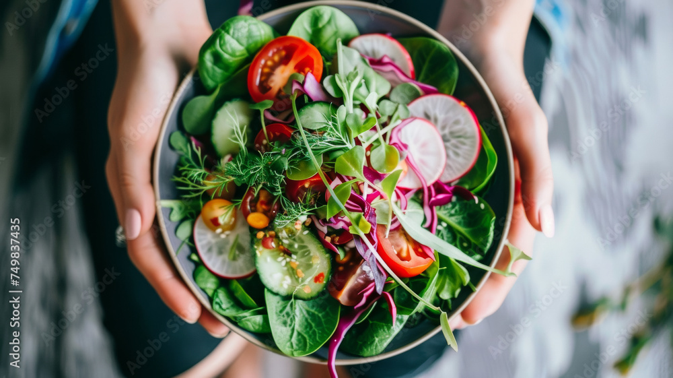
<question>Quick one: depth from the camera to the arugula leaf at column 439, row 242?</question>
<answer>The arugula leaf at column 439, row 242 sits about 8.2 inches away.</answer>
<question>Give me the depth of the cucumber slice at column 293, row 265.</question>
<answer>It's roughly 9.0 inches from the lens.</answer>
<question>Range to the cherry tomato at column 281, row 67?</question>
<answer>Looks like 8.9 inches.</answer>
